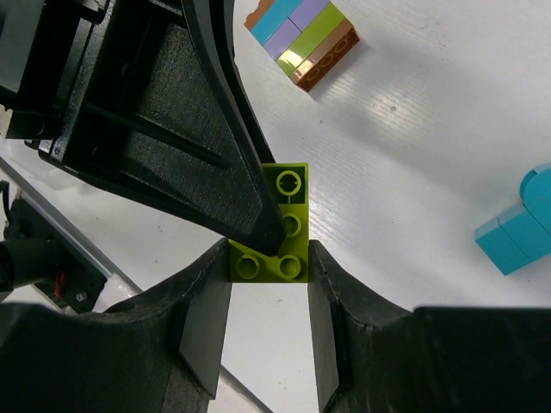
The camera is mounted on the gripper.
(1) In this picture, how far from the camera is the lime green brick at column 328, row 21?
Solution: 26.6 cm.
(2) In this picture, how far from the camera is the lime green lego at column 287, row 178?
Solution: 13.6 cm.
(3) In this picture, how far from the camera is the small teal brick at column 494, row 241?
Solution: 23.2 cm.
